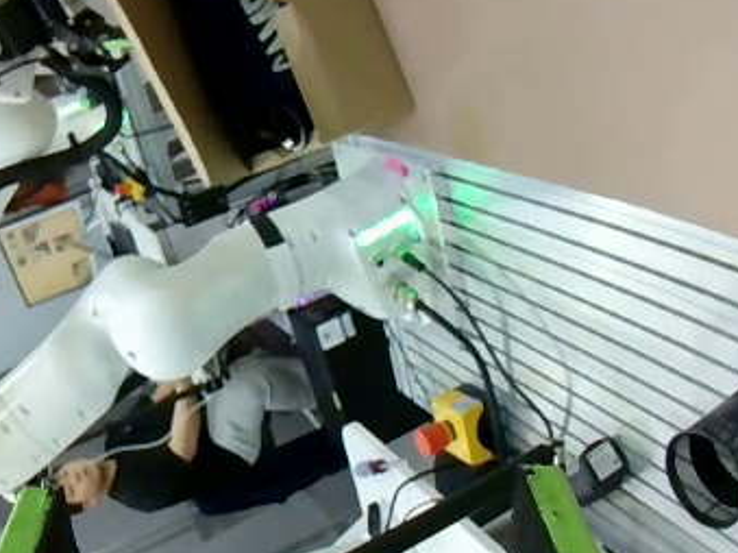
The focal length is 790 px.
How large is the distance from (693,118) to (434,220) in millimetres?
551

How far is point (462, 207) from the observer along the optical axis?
88.7 centimetres

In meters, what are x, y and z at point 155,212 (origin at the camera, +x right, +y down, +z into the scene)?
(-0.691, -0.212, 2.512)

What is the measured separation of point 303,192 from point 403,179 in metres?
1.743

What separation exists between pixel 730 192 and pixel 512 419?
0.621m

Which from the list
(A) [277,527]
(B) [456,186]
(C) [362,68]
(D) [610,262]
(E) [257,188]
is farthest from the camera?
(A) [277,527]

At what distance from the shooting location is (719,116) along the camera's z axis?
361mm

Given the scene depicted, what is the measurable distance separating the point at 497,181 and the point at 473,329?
0.228 meters

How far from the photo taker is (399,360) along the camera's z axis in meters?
1.201

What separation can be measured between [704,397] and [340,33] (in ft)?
1.398

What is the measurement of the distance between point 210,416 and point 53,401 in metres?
1.975

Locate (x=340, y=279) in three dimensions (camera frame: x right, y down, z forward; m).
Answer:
(-0.033, 0.004, 0.950)

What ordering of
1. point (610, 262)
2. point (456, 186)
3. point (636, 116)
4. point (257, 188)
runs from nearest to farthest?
point (636, 116) < point (610, 262) < point (456, 186) < point (257, 188)

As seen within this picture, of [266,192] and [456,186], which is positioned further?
[266,192]

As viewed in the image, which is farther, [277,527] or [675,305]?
[277,527]

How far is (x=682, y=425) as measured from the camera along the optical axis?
68.0cm

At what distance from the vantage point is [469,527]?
0.928 m

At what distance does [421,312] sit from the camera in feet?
3.126

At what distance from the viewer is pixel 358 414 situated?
2438 millimetres

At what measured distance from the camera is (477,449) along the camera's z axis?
0.977 m

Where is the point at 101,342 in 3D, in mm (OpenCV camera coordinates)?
(-297, 74, 847)

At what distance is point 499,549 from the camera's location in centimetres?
88.5
